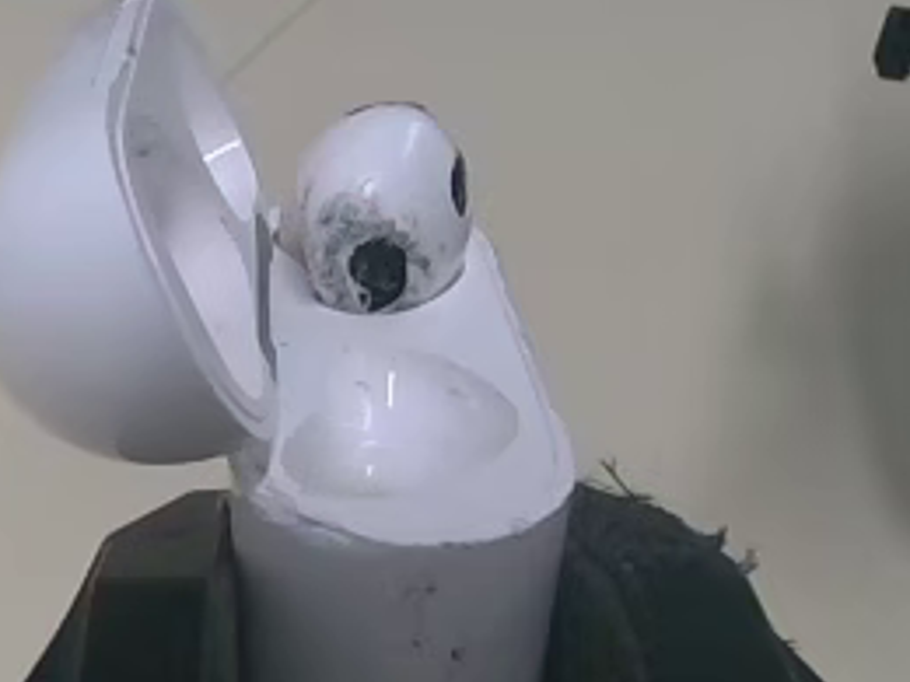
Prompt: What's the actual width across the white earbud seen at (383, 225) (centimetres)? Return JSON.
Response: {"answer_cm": 1.1}

